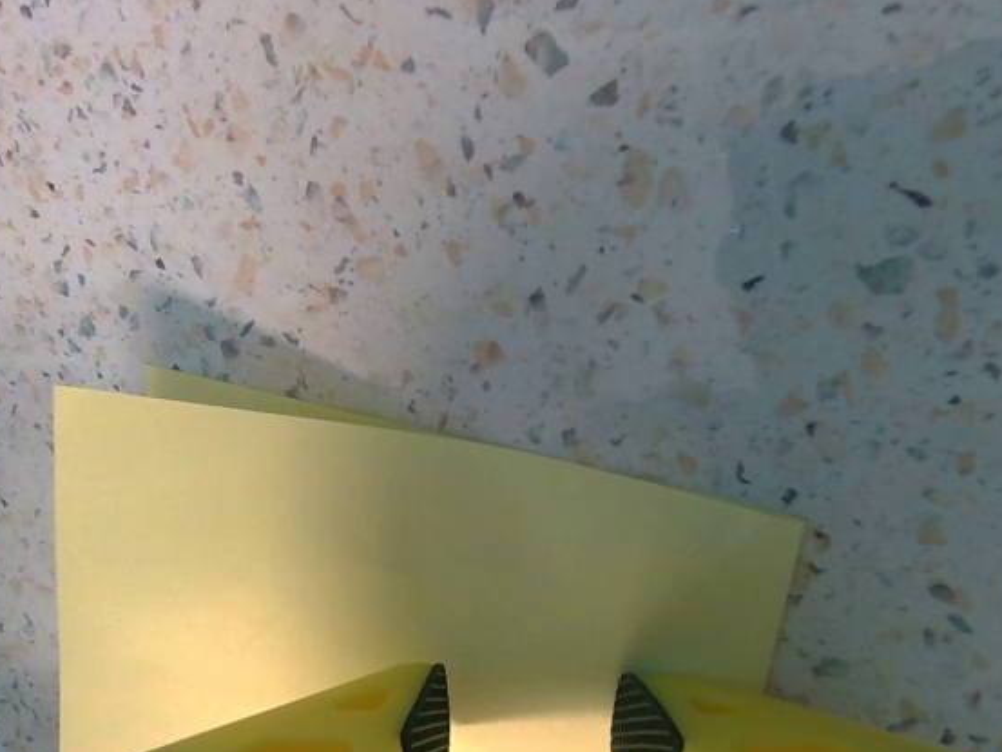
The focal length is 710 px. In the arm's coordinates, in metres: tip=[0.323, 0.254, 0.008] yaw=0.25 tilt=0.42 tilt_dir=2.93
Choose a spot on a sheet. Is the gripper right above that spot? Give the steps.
Sheet: pixel (401, 537)
Going straight down, the gripper lands at: (546, 689)
Error right in the picture ≈ -0.021 m
Error up in the picture ≈ 0.020 m
Picture right, in the arm's axes = (cos(yaw), sin(yaw)) = (cos(0.25), sin(0.25)) = (0.969, 0.247)
Picture up, in the arm's axes = (-sin(yaw), cos(yaw)) = (-0.247, 0.969)
Move = error right × picture right + error up × picture up = -0.021 × (0.969, 0.247) + 0.020 × (-0.247, 0.969) = (-0.025, 0.014) m
Target = tip + move = (0.323, 0.254) + (-0.025, 0.014) = (0.298, 0.268) m
Distance to move = √((-0.025)² + 0.014²) = 0.029 m
Lined up (within 0.02 m)? 0.029 ≥ 0.02, so no
